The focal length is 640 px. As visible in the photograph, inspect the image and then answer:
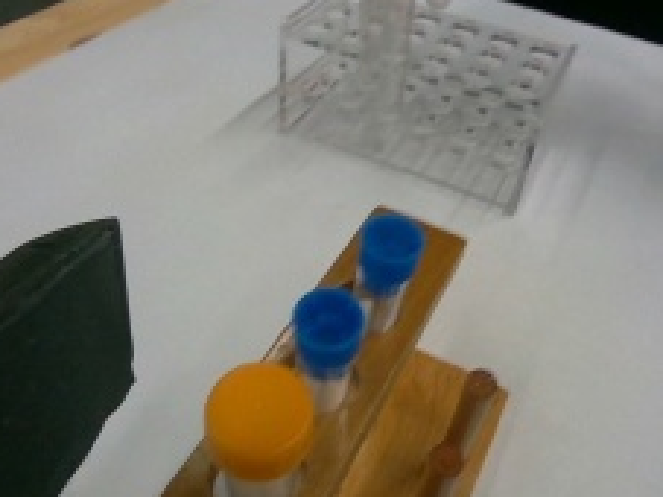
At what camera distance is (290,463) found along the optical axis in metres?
0.12

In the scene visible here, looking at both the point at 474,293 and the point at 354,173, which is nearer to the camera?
the point at 474,293

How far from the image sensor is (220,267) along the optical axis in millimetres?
318

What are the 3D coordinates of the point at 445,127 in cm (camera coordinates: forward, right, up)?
(36.3, 6.6, 7.0)

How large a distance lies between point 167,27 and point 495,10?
0.914 feet

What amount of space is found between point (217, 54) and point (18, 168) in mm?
170

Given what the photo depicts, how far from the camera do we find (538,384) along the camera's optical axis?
27.7 centimetres

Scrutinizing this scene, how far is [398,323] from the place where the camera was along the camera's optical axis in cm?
19.0

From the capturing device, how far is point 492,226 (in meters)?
0.35

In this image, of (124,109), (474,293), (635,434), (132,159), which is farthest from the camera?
(124,109)

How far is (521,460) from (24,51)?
0.46 m

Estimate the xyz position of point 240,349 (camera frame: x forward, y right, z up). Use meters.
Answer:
(0.284, -0.039, -0.044)

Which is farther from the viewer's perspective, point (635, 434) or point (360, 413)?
point (635, 434)

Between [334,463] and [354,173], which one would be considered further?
[354,173]

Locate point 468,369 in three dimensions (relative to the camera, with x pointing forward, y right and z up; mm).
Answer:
(281, 61, -54)

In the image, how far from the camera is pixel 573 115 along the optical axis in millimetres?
434

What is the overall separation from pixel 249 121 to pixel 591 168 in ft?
0.72

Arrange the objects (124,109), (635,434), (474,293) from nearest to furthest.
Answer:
(635,434)
(474,293)
(124,109)

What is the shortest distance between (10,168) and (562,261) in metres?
0.31

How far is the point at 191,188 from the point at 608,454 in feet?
0.81

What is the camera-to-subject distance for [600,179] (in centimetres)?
38.3

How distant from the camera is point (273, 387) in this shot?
126 mm

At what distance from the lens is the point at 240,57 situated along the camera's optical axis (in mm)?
465
